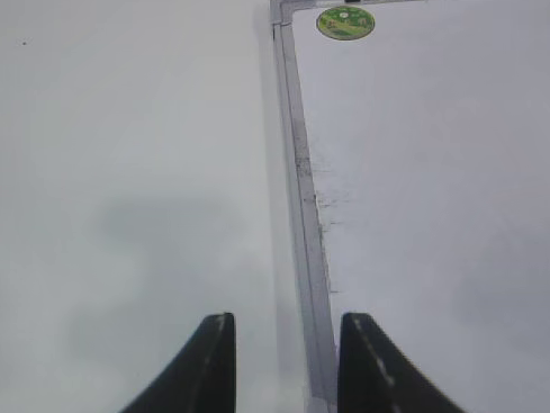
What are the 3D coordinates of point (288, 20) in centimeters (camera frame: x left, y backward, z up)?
(-1.3, -52.6, 17.6)

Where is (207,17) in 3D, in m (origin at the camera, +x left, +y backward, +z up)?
(0.066, -0.543, 0.185)

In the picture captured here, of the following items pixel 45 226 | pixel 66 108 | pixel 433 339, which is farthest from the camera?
pixel 66 108

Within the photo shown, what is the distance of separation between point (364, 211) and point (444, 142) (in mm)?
92

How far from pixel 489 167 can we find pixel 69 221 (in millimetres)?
304

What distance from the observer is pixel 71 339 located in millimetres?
337

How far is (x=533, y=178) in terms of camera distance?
0.39 metres

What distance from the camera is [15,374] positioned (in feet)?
1.06

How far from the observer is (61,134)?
45.0 cm

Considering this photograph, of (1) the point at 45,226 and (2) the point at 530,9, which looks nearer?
(1) the point at 45,226

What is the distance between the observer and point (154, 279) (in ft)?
1.18

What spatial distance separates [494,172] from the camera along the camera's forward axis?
0.40 m

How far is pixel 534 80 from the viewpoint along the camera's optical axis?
0.46 metres

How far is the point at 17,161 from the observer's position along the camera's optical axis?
43.3cm

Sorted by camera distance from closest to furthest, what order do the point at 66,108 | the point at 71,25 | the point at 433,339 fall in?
1. the point at 433,339
2. the point at 66,108
3. the point at 71,25

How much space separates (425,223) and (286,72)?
0.19 metres

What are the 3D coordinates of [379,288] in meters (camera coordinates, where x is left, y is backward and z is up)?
(-0.065, -0.344, -0.051)

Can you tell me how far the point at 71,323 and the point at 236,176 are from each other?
153 mm

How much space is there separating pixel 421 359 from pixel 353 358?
23.5cm

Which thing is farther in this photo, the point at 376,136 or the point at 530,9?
the point at 530,9

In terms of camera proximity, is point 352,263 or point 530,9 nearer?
point 352,263

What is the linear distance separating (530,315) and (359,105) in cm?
20.7

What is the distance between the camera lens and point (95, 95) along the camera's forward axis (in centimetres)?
47.9
